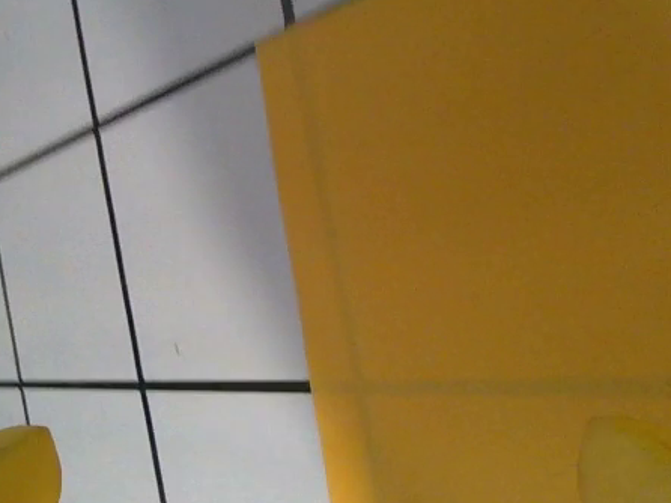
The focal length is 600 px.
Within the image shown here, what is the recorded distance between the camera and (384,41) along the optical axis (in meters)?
0.147

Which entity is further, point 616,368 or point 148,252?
point 148,252

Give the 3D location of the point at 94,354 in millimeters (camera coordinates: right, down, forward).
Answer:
(-100, 42, 240)

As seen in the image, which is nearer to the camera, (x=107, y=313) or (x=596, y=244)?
(x=596, y=244)

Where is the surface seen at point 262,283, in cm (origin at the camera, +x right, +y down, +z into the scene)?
(-2.2, 1.0, 18.1)

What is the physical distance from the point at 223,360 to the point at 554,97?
128 millimetres

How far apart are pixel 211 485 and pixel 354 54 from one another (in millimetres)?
150

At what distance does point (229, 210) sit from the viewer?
0.185 meters

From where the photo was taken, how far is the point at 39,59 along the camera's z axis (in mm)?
239

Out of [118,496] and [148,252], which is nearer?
[148,252]

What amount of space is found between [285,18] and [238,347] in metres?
0.101

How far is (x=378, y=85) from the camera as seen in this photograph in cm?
14.9

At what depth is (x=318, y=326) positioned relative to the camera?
0.558 ft

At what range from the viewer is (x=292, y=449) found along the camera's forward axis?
182 millimetres

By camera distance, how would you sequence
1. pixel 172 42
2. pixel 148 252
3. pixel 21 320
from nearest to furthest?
pixel 172 42 → pixel 148 252 → pixel 21 320

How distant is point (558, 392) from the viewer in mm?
133

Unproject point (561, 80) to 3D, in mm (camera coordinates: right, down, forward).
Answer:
(47, -36, 125)

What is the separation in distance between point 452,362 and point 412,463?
0.031m

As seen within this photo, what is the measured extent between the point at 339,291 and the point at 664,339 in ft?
0.255

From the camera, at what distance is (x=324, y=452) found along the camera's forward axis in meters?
0.175

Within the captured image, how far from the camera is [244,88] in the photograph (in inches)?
6.91

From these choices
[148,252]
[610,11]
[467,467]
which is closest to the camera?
[610,11]

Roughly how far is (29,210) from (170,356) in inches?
4.21
